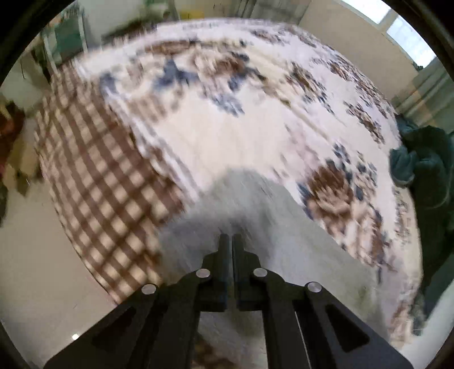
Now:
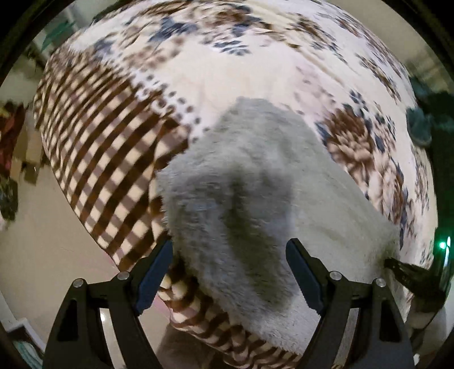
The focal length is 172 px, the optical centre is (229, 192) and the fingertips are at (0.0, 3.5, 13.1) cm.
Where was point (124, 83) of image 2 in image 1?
[127, 133]
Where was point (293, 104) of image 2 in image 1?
[279, 166]
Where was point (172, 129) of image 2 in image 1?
[170, 189]
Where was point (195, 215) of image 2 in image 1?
[188, 268]
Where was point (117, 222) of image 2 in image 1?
[118, 267]
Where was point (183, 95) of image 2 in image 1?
[181, 156]
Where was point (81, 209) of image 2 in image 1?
[82, 248]
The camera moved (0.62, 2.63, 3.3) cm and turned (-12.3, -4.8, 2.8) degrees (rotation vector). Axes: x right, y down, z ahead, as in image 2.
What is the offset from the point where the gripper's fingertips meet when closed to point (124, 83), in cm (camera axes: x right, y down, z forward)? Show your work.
Same point in image 1: (127, 133)
Lens distortion: too large to triangulate
Estimated depth ≈ 17.9 cm
Right of the camera ≈ -15.4 cm
Down from the camera ≈ -16.0 cm
Offset = (right, down, depth) - fingertips = (-15.4, -16.0, 17.9) - (0.0, 3.5, 13.1) = (-15.4, -19.5, 4.8) cm
Between the fingers? no
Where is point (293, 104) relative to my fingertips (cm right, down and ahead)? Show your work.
Same point in image 1: (279, 166)
Lens distortion: too large to triangulate
Estimated depth ≈ 22.1 cm
Right of the camera ≈ 9.5 cm
Down from the camera ≈ -13.1 cm
Offset = (right, down, depth) - fingertips = (9.5, -13.1, 22.1) - (0.0, 3.5, 13.1) = (9.5, -16.6, 9.0) cm
Between the fingers? no
